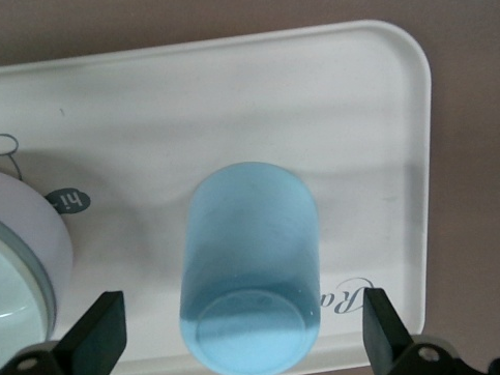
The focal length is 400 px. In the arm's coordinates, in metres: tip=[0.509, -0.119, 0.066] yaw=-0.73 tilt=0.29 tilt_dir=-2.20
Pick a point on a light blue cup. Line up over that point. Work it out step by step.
Light blue cup: at (251, 311)
Spot straight below the gripper: (246, 297)
Offset right in the image ≈ 0.002 m
Offset up in the image ≈ 0.010 m, ignoring height (the point only appears below the landing spot because of the viewpoint)
Image right, in the arm's axes = (cos(yaw), sin(yaw)) = (cos(-0.73), sin(-0.73)) = (0.745, -0.667)
Image up, in the arm's axes = (-sin(yaw), cos(yaw)) = (0.667, 0.745)
Move = offset right × image right + offset up × image up = 0.002 × (0.745, -0.667) + 0.010 × (0.667, 0.745) = (0.008, 0.006) m
Target = tip + move = (0.509, -0.119) + (0.008, 0.006) = (0.517, -0.113) m
Distance to move = √(0.008² + 0.006²) = 0.010 m
Lined up already (within 0.02 m)? 0.010 < 0.02, so yes
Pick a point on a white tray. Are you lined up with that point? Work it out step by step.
White tray: at (326, 104)
Spot straight below the gripper: (246, 297)
Offset right in the image ≈ 0.042 m
Offset up in the image ≈ 0.061 m
Image right, in the arm's axes = (cos(yaw), sin(yaw)) = (cos(-0.73), sin(-0.73)) = (0.745, -0.667)
Image up, in the arm's axes = (-sin(yaw), cos(yaw)) = (0.667, 0.745)
Move = offset right × image right + offset up × image up = 0.042 × (0.745, -0.667) + 0.061 × (0.667, 0.745) = (0.072, 0.017) m
Target = tip + move = (0.509, -0.119) + (0.072, 0.017) = (0.581, -0.102) m
Distance to move = √(0.072² + 0.017²) = 0.074 m
Lined up (within 0.02 m)? 0.074 ≥ 0.02, so no
